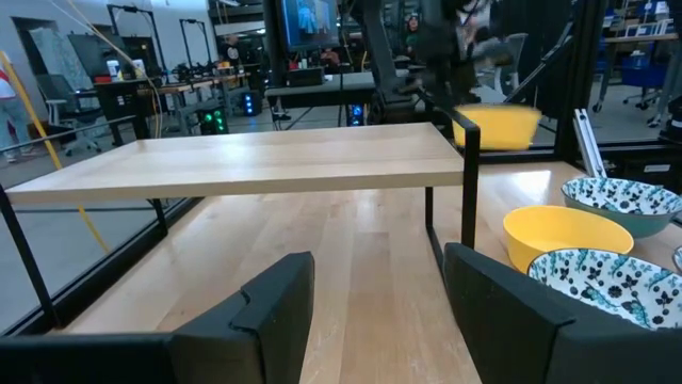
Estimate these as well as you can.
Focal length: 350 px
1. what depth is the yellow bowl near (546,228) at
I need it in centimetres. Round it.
Approx. 43 cm
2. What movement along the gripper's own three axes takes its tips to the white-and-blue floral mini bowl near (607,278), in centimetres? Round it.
23 cm right, then 12 cm down, then 17 cm forward
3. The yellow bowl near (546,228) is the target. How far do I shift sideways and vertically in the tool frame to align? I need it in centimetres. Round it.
24 cm right, then 13 cm down
